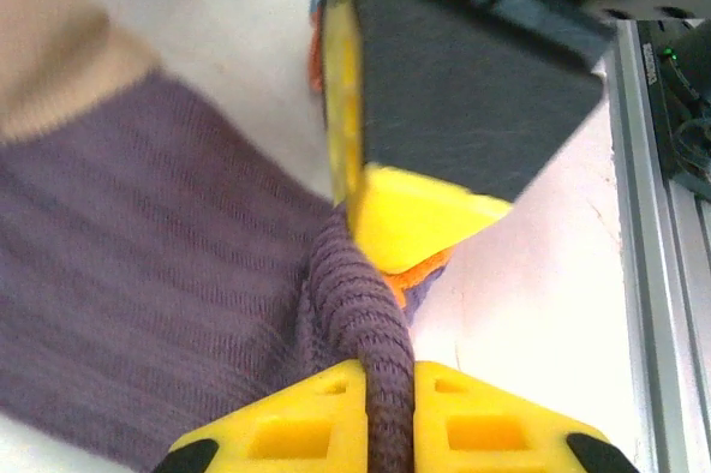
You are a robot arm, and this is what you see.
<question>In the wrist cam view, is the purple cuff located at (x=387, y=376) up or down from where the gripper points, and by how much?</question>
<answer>up by 10 mm</answer>
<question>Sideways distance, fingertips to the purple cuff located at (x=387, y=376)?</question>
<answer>left by 1 mm</answer>
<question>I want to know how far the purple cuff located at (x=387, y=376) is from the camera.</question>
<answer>83 mm</answer>
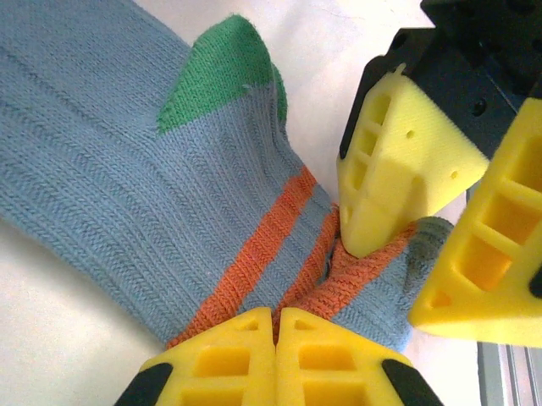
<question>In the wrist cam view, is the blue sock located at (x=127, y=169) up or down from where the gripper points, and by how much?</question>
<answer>up by 43 mm</answer>
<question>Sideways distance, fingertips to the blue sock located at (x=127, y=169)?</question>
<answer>left by 39 mm</answer>
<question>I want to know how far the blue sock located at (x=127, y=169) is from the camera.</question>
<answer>85 mm</answer>
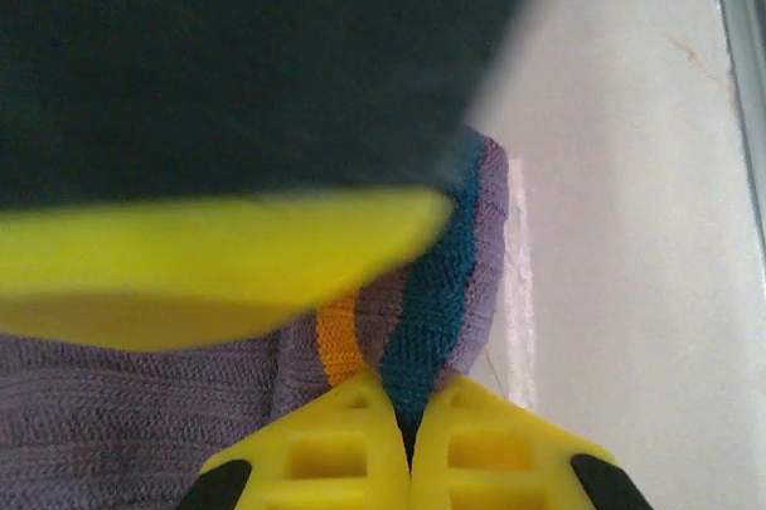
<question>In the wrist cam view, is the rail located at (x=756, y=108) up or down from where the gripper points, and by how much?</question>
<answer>up by 36 mm</answer>
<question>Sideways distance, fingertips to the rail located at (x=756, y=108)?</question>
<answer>right by 112 mm</answer>
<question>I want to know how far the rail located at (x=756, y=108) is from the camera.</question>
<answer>158 mm</answer>
